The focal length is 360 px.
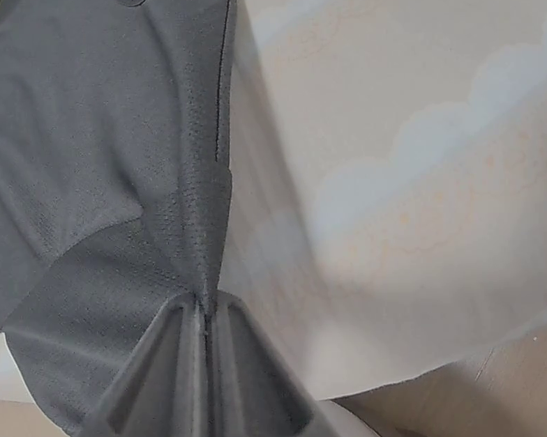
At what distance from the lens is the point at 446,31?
104mm

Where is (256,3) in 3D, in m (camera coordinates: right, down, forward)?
(-0.005, -0.094, 0.142)

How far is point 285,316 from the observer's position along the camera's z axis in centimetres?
12.5

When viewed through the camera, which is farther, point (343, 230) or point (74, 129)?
point (74, 129)

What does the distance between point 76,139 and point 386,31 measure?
156 millimetres

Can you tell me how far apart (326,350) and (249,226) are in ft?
0.162

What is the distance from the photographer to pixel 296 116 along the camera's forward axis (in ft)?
0.418

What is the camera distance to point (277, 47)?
0.134m

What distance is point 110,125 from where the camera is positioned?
0.155m

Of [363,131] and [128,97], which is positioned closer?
[363,131]

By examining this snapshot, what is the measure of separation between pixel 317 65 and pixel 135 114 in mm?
81

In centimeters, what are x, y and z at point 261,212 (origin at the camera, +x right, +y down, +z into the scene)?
(-0.4, -0.2, 13.0)

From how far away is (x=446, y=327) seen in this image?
0.368ft

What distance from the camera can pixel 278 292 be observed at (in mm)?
126

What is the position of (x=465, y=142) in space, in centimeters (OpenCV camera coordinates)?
(5.6, -1.9, 10.1)

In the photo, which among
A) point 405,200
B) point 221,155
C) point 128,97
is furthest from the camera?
point 128,97

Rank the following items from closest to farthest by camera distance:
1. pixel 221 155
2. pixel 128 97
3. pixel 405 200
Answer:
pixel 405 200
pixel 221 155
pixel 128 97

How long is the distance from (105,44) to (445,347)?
0.209 metres

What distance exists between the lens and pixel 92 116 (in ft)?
0.538

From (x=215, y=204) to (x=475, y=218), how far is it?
80 millimetres

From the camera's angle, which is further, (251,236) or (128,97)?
(128,97)

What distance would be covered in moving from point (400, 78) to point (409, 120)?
15 mm

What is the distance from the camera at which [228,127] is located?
0.132 meters
